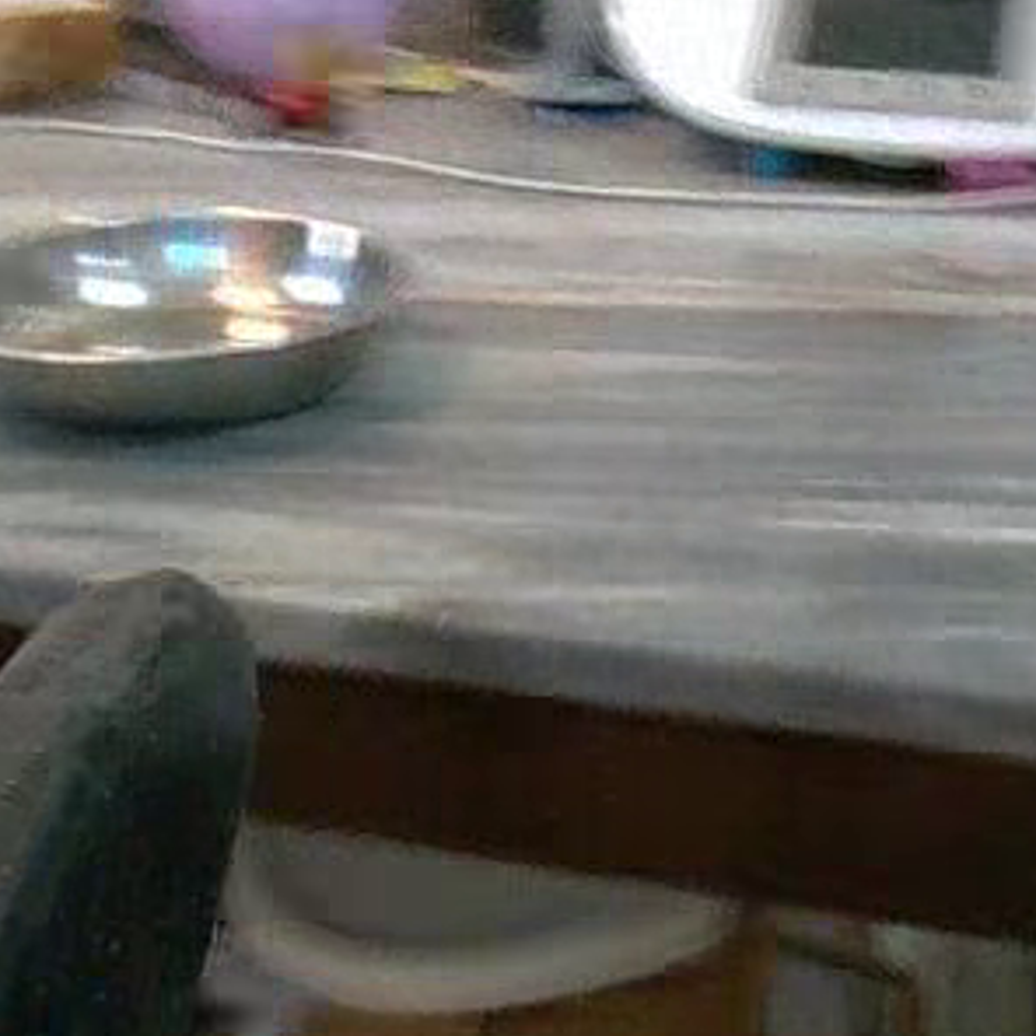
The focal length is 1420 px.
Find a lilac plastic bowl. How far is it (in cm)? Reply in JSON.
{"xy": [253, 8], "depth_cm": 74.0}
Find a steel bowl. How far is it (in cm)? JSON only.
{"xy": [190, 320], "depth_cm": 43.6}
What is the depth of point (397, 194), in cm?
59.4
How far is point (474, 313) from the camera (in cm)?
45.6
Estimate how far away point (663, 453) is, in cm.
36.7
